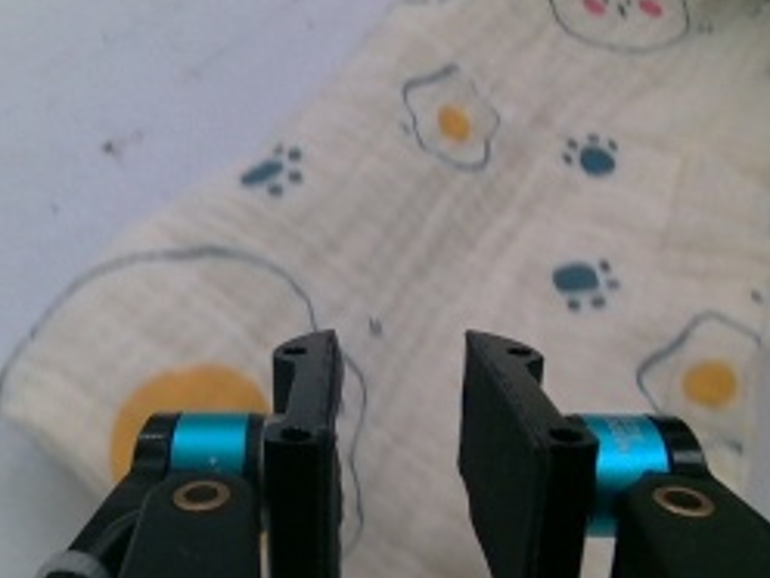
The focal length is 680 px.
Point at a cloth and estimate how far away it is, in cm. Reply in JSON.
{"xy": [541, 178], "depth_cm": 18.5}
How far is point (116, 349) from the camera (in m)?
0.14
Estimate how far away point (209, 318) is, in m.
0.14
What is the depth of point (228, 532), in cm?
6.4
